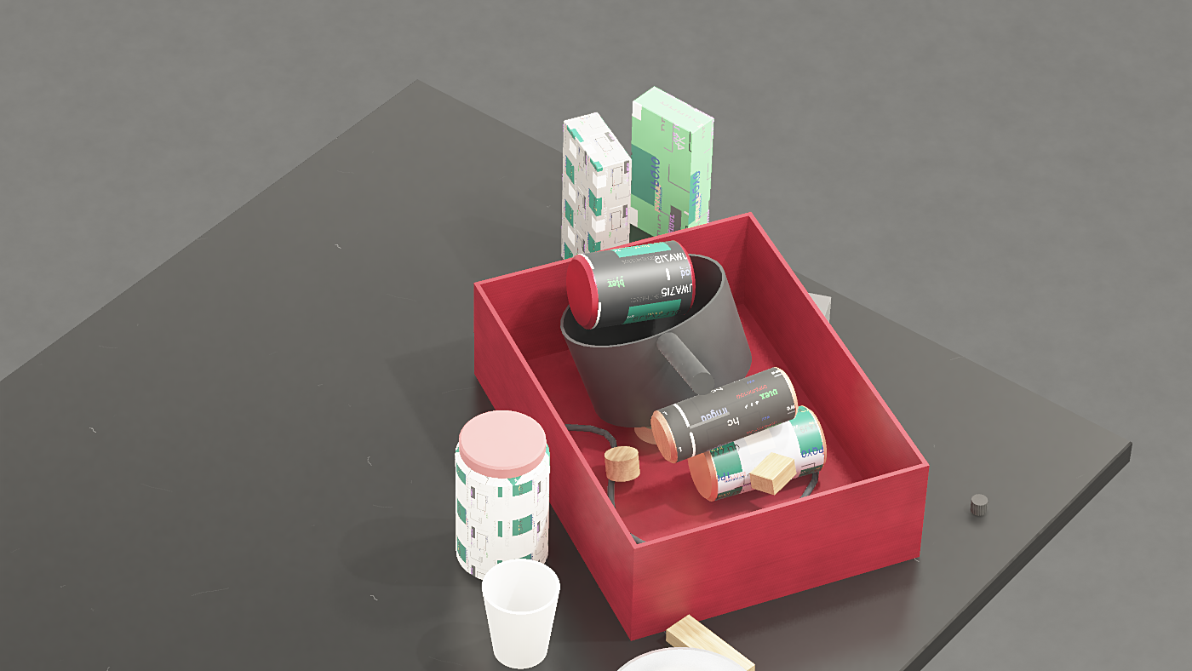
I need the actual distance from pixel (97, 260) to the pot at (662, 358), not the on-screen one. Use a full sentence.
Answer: Taking depth into account, pixel (97, 260) and the pot at (662, 358) are 1.87m apart.
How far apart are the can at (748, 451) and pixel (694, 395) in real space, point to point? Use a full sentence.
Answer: A string stretched from the can at (748, 451) to pixel (694, 395) would measure 0.08m.
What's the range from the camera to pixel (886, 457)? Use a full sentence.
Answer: The camera sees pixel (886, 457) at a depth of 3.50m.
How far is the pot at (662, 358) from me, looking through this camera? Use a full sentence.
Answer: The distance from the camera to the pot at (662, 358) is 3.52m.
